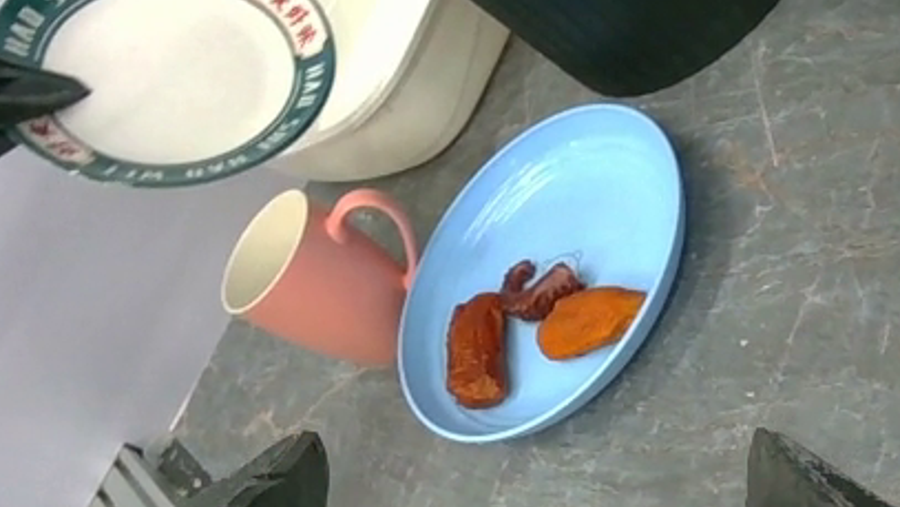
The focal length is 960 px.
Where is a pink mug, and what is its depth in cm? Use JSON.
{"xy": [317, 286], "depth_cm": 54.3}
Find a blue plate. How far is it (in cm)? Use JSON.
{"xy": [571, 202], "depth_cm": 53.9}
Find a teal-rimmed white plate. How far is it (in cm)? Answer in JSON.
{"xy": [166, 16], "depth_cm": 59.3}
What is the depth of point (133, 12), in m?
0.586
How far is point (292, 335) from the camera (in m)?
0.565
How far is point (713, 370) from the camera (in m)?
0.425
